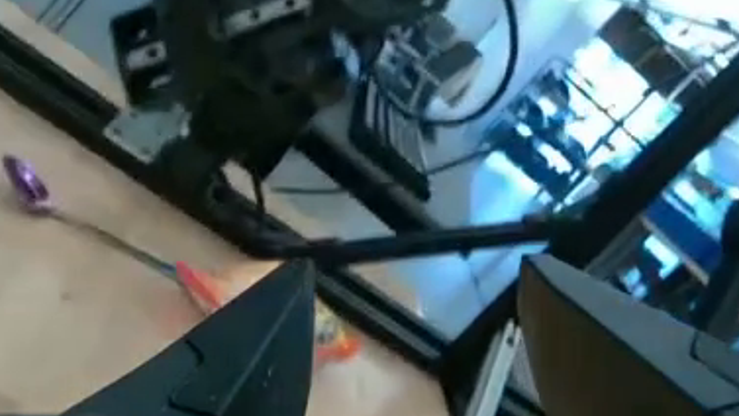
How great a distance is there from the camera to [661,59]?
4346mm

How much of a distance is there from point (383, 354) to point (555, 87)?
4.194 meters

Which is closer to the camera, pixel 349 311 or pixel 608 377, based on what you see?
pixel 608 377

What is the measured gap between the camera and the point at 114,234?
504mm

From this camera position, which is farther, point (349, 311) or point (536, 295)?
point (349, 311)

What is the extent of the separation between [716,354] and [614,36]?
4739 mm

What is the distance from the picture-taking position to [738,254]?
79.5 centimetres

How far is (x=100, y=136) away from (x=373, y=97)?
0.635 metres

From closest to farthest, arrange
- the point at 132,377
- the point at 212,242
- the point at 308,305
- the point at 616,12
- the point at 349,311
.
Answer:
the point at 132,377 → the point at 308,305 → the point at 212,242 → the point at 349,311 → the point at 616,12

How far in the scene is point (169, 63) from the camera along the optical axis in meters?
0.345

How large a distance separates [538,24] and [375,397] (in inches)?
165.71

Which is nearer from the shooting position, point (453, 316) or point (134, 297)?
point (134, 297)

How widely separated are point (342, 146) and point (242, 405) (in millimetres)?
875

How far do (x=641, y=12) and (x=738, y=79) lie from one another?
4131mm

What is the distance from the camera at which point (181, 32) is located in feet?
1.088

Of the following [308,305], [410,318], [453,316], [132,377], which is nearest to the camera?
[132,377]

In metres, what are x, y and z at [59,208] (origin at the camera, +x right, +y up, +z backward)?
(-0.237, -0.001, -0.479)

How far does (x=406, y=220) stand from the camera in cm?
93.5

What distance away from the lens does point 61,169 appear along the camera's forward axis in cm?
52.0

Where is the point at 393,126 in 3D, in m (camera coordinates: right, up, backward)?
(0.040, 0.140, -1.083)

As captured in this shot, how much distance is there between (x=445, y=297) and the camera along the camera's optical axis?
886 millimetres

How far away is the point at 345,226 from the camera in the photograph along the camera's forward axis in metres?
0.879

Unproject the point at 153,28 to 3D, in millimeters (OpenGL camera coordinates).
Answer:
(-122, 102, -351)
